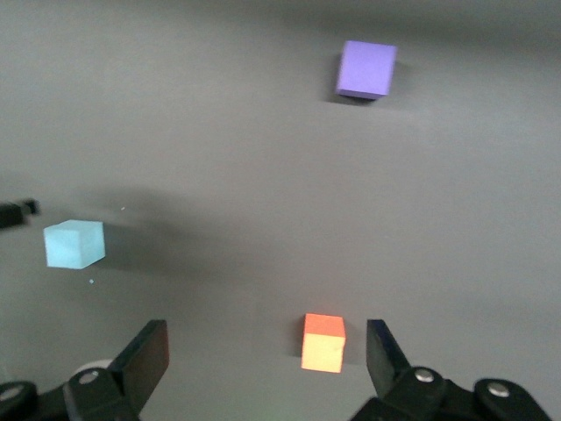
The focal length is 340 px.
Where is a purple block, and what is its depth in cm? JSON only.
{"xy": [367, 69], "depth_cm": 44.0}
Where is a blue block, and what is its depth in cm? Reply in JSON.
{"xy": [74, 243], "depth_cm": 52.0}
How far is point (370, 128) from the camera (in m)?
0.51
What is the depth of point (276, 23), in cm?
48.6
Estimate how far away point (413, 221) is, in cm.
53.1
